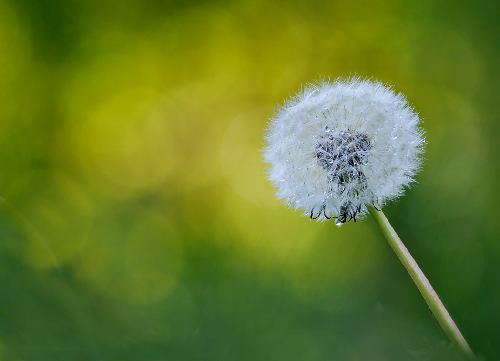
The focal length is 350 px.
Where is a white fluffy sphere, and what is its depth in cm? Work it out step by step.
Position in the image: (343, 148)
Endpoints: (269, 170), (418, 124)
Span in the image = sqrt((418 - 269)^2 + (170 - 124)^2) = 156 px
Physical span ≈ 4.4 cm
Distance from the camera = focal length * physical span / span in the image = 350 * 4.4 / 156 = 9.9 cm
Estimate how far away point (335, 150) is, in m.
0.098
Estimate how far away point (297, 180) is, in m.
0.102
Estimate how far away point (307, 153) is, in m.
0.103
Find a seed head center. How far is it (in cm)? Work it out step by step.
Position in the image: (343, 151)
Endpoints: (316, 156), (371, 146)
Span in the image = sqrt((371 - 316)^2 + (156 - 146)^2) = 56 px
Physical span ≈ 1.6 cm
Distance from the camera = focal length * physical span / span in the image = 350 * 1.6 / 56 = 10.0 cm
